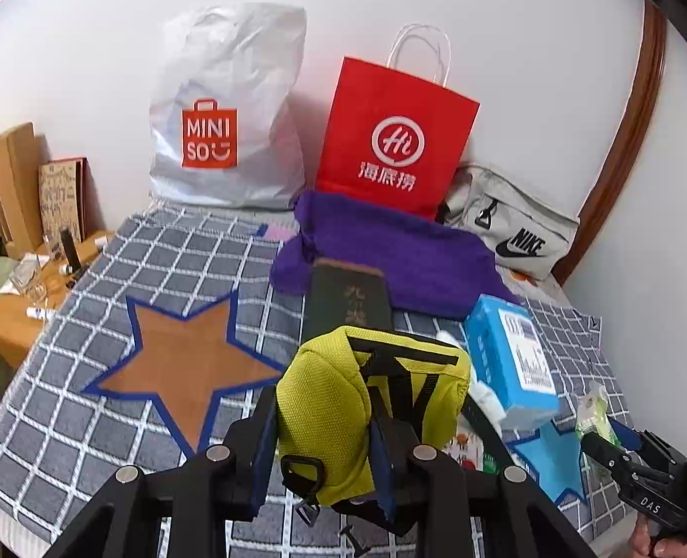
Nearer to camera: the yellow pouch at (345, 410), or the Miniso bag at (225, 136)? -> the yellow pouch
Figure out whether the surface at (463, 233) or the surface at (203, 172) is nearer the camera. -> the surface at (203, 172)
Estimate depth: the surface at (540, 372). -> ~287mm
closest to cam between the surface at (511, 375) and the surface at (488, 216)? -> the surface at (511, 375)
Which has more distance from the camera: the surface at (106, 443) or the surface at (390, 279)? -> the surface at (390, 279)
